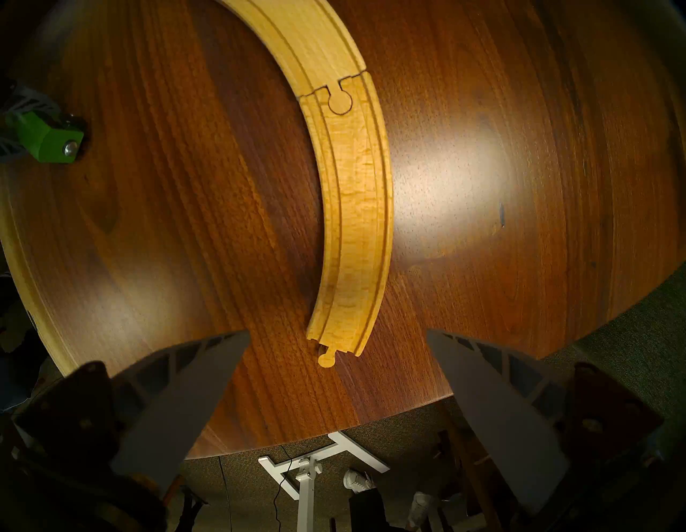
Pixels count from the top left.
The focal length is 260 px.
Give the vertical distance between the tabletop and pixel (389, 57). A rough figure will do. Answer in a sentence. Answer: Measured up from the tabletop, pixel (389, 57) is at 0 centimetres.
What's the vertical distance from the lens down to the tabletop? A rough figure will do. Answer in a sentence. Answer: The camera is 16 centimetres above the tabletop.
